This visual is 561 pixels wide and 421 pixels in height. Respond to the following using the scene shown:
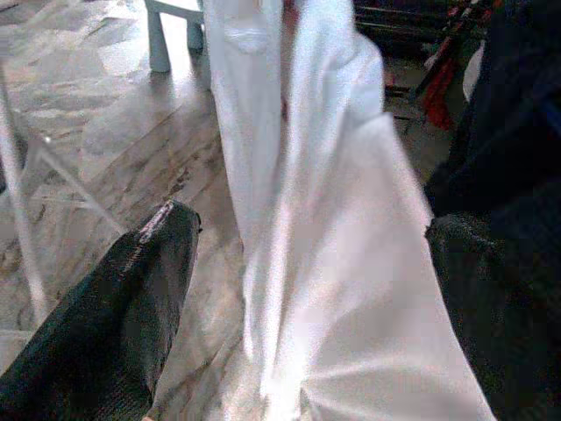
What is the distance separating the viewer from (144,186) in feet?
3.42

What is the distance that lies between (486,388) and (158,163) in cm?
112.7

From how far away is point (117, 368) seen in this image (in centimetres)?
6.0

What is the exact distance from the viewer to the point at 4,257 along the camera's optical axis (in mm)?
872

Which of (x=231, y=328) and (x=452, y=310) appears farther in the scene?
(x=231, y=328)

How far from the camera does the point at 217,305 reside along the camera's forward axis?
2.772 feet

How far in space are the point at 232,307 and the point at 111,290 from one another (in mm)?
820

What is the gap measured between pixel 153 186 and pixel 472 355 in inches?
41.54

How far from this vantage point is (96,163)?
1080mm

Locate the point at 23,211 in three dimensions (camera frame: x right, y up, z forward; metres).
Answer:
(-0.383, -0.009, 0.525)

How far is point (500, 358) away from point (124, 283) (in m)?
0.07

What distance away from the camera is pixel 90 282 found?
0.06m

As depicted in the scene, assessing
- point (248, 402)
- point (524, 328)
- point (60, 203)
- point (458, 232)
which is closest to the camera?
point (524, 328)

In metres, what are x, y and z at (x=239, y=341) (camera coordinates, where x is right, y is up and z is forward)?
(-0.094, -0.305, 0.800)

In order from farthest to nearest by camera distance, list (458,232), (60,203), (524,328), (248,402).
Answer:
(60,203) → (248,402) → (458,232) → (524,328)

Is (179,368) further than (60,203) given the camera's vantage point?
No

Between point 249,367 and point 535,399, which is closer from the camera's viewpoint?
point 535,399

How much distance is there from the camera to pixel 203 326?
811 millimetres

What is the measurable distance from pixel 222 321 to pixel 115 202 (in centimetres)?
46.5

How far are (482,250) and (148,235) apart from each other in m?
0.07

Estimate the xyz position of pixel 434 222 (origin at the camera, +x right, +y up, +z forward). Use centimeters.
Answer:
(4.3, -0.5, 10.0)

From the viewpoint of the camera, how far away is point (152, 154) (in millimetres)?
1125

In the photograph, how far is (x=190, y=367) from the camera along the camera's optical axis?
2.484 ft
